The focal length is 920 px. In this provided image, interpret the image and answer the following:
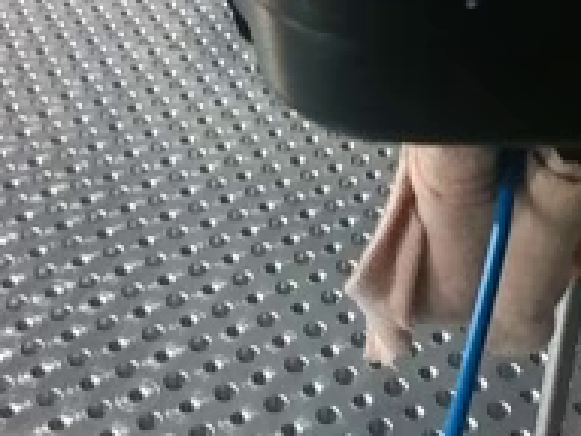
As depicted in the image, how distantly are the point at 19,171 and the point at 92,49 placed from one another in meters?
0.125

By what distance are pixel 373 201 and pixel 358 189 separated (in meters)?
0.012

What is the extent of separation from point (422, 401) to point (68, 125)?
261mm

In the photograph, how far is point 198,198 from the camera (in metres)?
0.447

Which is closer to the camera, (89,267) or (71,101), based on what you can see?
(89,267)

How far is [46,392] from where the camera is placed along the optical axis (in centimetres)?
35.7

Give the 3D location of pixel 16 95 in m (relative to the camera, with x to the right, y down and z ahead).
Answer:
(-0.146, -0.066, 0.532)

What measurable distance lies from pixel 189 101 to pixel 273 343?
7.70 inches

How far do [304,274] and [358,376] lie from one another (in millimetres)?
64

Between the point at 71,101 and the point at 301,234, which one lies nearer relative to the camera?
the point at 301,234

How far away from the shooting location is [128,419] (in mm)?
342

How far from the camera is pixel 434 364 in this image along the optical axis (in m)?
0.350

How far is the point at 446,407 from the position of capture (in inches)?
13.38

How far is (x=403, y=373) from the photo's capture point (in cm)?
34.8

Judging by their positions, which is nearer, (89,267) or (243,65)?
(89,267)

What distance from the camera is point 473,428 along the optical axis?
327mm

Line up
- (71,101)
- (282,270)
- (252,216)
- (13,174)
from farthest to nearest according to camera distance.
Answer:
(71,101), (13,174), (252,216), (282,270)

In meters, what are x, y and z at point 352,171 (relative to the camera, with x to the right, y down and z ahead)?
(0.031, -0.023, 0.458)

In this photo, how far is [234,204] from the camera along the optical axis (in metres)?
0.441

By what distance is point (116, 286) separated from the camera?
0.400 metres

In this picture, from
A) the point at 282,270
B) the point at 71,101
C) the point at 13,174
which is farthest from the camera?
the point at 71,101

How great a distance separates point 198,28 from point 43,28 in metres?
0.092

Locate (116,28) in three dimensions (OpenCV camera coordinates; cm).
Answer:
(-10.5, -11.6, 59.3)
